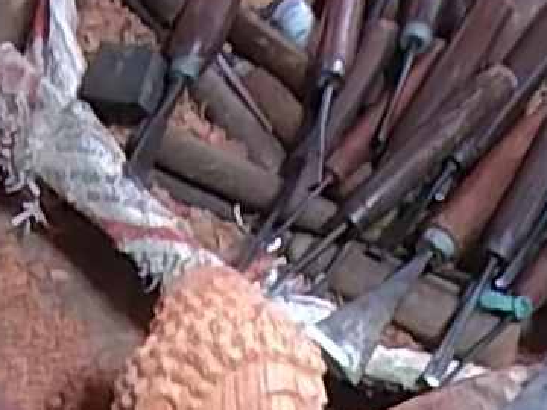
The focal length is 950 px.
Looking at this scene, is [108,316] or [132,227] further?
[108,316]

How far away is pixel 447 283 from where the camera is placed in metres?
0.469

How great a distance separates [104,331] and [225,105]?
0.136 meters

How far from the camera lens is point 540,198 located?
463mm

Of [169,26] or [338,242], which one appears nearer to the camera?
[338,242]

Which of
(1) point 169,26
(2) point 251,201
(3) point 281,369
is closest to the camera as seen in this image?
(3) point 281,369

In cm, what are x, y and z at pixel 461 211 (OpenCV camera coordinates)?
(8.8, 0.3, 45.7)

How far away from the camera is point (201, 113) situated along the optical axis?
515 mm

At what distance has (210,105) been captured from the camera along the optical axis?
1.663ft

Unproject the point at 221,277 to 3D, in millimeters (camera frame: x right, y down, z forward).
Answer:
(-19, 26, 339)

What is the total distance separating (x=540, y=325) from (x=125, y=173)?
211 mm

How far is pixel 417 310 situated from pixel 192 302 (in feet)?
0.495

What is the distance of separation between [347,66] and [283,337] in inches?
8.32

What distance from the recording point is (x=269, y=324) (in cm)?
32.4

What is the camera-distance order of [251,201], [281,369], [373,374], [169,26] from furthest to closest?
[169,26] → [251,201] → [373,374] → [281,369]

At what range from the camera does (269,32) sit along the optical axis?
550 mm

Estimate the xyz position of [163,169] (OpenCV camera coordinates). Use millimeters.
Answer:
(-57, -18, 488)

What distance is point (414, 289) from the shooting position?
1.478ft

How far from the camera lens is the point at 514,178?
1.537ft

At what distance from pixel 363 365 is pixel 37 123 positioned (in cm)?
21.2

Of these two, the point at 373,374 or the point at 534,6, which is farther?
the point at 534,6

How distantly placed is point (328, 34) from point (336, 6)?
22mm

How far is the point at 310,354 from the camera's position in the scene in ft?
1.068
